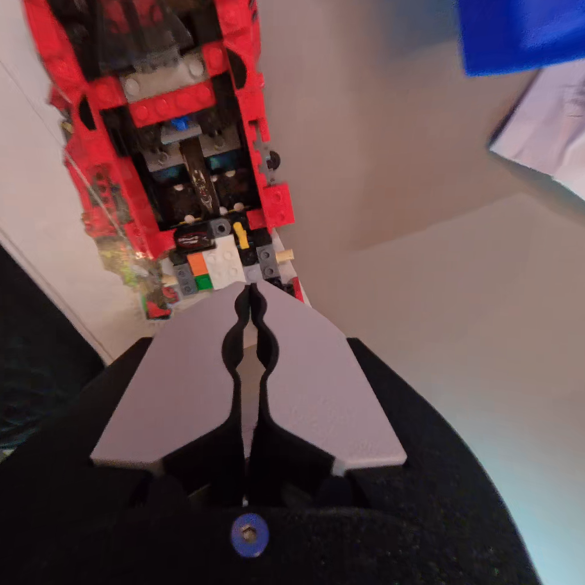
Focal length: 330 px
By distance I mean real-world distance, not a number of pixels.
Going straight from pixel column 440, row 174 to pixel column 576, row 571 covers 386 mm.
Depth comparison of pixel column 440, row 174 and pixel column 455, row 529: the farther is pixel column 440, row 174.
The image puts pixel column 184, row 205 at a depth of 143 mm.
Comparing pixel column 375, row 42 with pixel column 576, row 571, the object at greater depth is pixel column 576, row 571.
